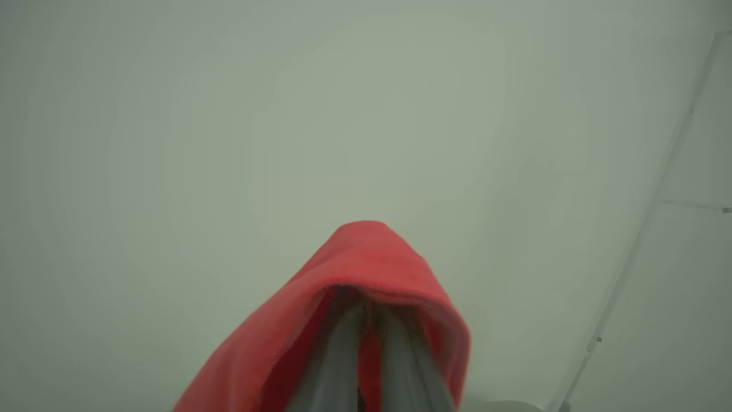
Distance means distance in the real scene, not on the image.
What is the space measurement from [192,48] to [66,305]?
0.460m

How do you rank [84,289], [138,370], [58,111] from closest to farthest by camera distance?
[58,111] → [84,289] → [138,370]

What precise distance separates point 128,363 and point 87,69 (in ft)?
1.614

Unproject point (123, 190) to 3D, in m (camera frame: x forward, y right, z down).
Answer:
(0.438, -0.380, -0.057)

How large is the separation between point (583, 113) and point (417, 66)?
37.3 cm

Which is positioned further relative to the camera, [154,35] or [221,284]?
[221,284]

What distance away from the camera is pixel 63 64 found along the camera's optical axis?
373 mm

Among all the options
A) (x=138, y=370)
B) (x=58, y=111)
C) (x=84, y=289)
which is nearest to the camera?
(x=58, y=111)

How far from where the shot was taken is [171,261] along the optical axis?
489 millimetres

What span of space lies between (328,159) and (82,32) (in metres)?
0.386

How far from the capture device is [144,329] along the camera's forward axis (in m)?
0.500

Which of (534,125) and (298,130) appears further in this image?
(534,125)

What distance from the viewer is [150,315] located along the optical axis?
0.498m

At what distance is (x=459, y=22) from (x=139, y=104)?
533mm

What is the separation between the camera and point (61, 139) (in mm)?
393

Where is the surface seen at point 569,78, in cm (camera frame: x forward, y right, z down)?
(54.2, 40.3, -29.1)

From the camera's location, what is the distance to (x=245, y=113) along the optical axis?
18.17 inches

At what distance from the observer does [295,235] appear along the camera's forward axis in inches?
20.71

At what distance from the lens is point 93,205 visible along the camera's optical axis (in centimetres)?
42.7

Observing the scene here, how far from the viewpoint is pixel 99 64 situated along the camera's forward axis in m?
0.389

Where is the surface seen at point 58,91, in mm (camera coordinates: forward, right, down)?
(378, -433, -191)

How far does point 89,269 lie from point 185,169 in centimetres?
22.5
